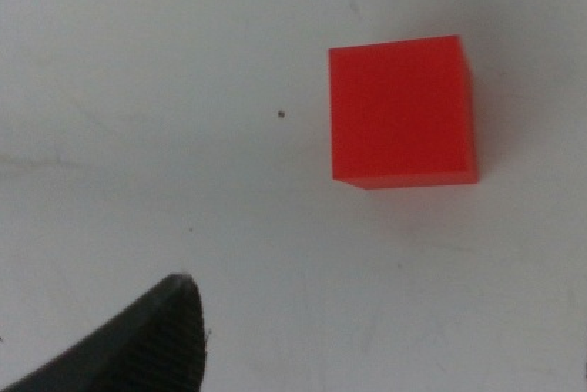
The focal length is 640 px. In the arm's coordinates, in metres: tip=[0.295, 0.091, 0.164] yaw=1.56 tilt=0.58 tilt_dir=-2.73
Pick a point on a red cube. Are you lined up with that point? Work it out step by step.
Red cube: pixel (401, 113)
Spot straight below the gripper: (477, 285)
Offset right in the image: about -0.020 m
Offset up in the image: about 0.061 m
Image right, in the arm's axes = (cos(yaw), sin(yaw)) = (cos(1.56), sin(1.56)) = (0.011, 1.000)
Image up, in the arm's axes = (-sin(yaw), cos(yaw)) = (-1.000, 0.011)
Move = offset right * image right + offset up * image up = -0.020 * (0.011, 1.000) + 0.061 * (-1.000, 0.011) = (-0.061, -0.019) m
Goal = tip + move = (0.295, 0.091) + (-0.061, -0.019) = (0.234, 0.072) m
Distance to move = sqrt((-0.061)^2 + (-0.019)^2) = 0.064 m
Lined up (within 0.02 m)? 0.064 >= 0.02, so no
